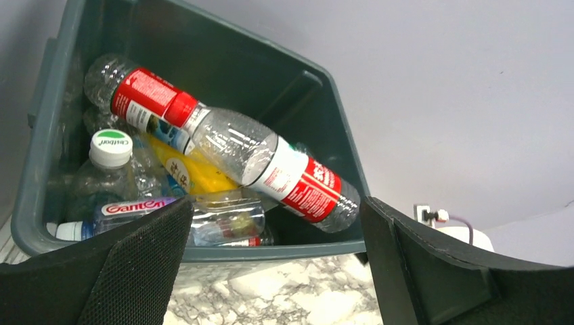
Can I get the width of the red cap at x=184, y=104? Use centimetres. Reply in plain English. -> The red cap at x=184, y=104 has a width of 2.3 cm.
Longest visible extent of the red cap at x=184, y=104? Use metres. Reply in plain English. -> The longest side of the red cap at x=184, y=104 is approximately 0.034 m.
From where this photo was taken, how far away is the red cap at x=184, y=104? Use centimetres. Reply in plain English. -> The range from the camera to the red cap at x=184, y=104 is 29.9 cm.
